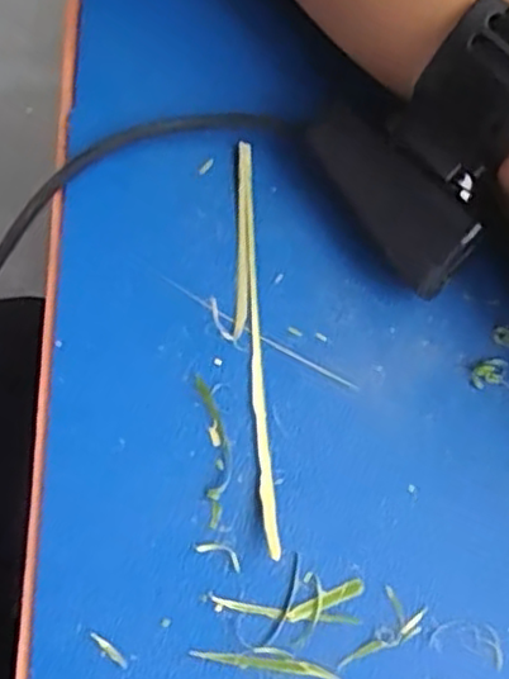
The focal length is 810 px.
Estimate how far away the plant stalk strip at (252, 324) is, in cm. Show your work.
Edge pixels: (238, 142), (268, 552)
Real size: about 14.4 cm
Size in the image = sqrt((268 - 238)^2 + (552 - 142)^2) = 411 px
Depth = focal length * real size / size in the image = 810 * 14.4 / 411 = 28.4 cm
